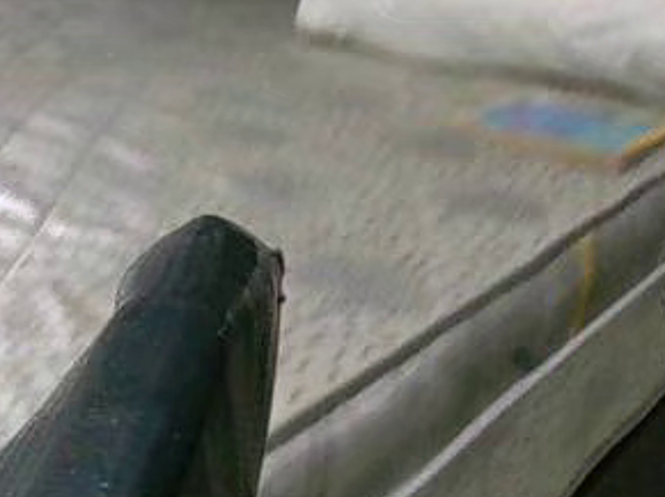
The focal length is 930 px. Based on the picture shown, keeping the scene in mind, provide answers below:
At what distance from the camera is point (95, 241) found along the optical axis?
0.72 metres

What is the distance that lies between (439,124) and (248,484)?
84.3cm

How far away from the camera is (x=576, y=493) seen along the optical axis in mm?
746

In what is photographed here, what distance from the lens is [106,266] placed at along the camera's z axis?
2.245 ft

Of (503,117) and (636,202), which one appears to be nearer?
(636,202)

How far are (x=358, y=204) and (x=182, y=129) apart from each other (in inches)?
10.56

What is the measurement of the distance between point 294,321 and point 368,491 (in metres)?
0.13

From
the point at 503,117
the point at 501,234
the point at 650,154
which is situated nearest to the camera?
the point at 501,234

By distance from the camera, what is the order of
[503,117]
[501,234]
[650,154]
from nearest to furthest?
[501,234], [650,154], [503,117]

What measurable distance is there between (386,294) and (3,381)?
24.1 centimetres

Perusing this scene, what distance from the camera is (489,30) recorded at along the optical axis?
104.6cm

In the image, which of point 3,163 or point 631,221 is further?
point 3,163

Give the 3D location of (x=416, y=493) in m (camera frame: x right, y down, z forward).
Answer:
(0.049, 0.142, 0.543)

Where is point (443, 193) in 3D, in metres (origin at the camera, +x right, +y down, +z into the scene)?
(0.092, -0.045, 0.764)

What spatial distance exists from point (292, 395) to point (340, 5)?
77.8 cm

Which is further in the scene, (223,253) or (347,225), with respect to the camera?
(347,225)

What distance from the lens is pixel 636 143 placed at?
2.696ft

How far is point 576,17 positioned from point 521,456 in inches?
20.46

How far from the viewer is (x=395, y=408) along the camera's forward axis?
542 mm

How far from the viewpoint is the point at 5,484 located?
65 millimetres

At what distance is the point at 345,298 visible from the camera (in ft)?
2.04

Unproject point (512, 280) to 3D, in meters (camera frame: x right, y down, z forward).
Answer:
(0.124, 0.022, 0.636)

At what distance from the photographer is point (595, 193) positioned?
746 millimetres
